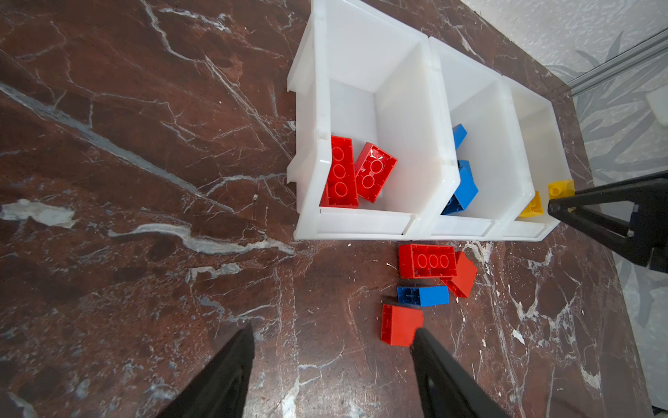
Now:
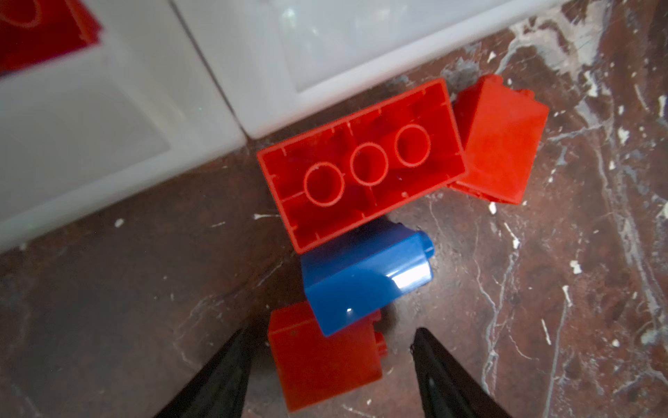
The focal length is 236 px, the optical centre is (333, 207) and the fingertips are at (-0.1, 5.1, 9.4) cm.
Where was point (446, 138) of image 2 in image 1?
[452, 263]
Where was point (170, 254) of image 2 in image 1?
[359, 263]
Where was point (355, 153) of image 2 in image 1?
[430, 255]
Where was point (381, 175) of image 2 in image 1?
[435, 265]
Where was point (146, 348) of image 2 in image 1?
[339, 297]
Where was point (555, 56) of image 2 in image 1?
[477, 255]
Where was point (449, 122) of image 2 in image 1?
[453, 259]
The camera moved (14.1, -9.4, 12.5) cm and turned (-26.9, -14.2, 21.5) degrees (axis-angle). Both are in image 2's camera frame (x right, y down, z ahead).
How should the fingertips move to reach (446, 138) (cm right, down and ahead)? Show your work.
Match in image 1: (452, 263)
Lens distortion: small
With the camera's turn undone = (452, 263) rotated by (26.9, 14.2, -21.5) degrees = (539, 79)
Parallax in x = 539 - 446 = 93 px
Pixels from centre = 539 - 333 = 206 px
Depth = (focal length × move right - pixels from centre × move ahead) / parallax = (236 × 14.1 - 206 × 12.5) / 93 = (3327.6 - 2575) / 93 = 752.6 / 93 = 8.1 cm
Right of the camera ≈ 3.9 cm
Down from the camera ≈ -2.2 cm
Offset = (right, down, depth) - fingertips = (3.9, -2.2, 8.1) - (-0.1, 5.1, 9.4) = (4.0, -7.3, -1.3) cm
Between the fingers? no
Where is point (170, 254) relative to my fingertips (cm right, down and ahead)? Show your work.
Match in image 1: (359, 263)
Lens distortion: small
With the camera's turn undone = (359, 263) rotated by (26.9, 14.2, -21.5) degrees = (420, 126)
Parallax in x = 420 - 170 = 250 px
Pixels from centre = 420 - 333 = 87 px
Depth = (focal length × move right - pixels from centre × move ahead) / parallax = (236 × 14.1 - 87 × 12.5) / 250 = (3327.6 - 1087.5) / 250 = 2240.1 / 250 = 9.0 cm
Right of the camera = (x - centre x) × depth / focal length = (170 - 333) × 9.0 / 236 = -6.2 cm
Down from the camera = (y - centre y) × depth / focal length = (254 - 207) × 9.0 / 236 = 1.8 cm
Offset = (right, down, depth) - fingertips = (-6.2, 1.8, 9.0) - (-0.1, 5.1, 9.4) = (-6.1, -3.3, -0.4) cm
Between the fingers? no
